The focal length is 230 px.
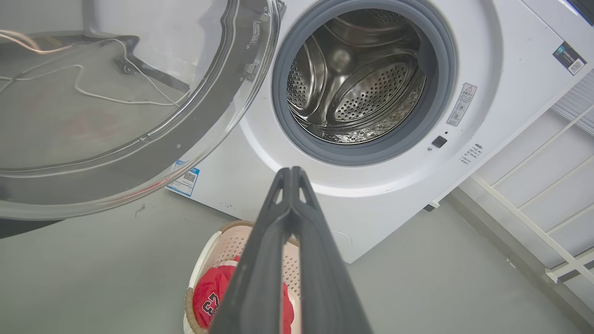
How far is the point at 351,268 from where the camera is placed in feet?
2.468

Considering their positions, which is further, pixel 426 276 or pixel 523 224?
pixel 523 224

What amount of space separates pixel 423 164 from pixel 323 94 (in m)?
0.441

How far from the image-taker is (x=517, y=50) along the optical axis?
35.8cm

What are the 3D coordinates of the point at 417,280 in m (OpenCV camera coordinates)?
(0.462, 0.456, 0.855)

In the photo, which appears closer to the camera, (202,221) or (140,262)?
(140,262)

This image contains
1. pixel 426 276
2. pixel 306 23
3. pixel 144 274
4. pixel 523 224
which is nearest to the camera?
pixel 306 23

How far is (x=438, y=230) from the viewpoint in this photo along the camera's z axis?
3.978 feet

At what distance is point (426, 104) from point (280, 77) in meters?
0.294

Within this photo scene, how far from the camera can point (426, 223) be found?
3.966ft

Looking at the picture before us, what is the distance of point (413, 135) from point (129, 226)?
0.676 m

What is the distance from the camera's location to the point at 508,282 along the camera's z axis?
1172 millimetres

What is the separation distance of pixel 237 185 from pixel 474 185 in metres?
1.904

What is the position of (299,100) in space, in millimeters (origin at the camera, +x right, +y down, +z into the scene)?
(14, -219, 832)

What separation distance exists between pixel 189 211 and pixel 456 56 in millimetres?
700

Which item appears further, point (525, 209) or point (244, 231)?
point (525, 209)

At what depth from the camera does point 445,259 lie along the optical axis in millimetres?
1047

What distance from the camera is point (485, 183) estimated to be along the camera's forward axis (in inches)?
66.36

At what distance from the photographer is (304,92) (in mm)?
819

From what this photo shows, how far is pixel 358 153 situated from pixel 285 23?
0.999ft

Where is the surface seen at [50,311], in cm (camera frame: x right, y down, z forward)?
(-42.6, 26.2, 36.6)

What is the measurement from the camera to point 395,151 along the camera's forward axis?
50.7 centimetres

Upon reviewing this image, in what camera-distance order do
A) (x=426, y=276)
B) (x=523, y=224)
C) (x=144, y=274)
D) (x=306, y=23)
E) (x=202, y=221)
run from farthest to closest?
(x=523, y=224) > (x=426, y=276) > (x=202, y=221) > (x=144, y=274) > (x=306, y=23)
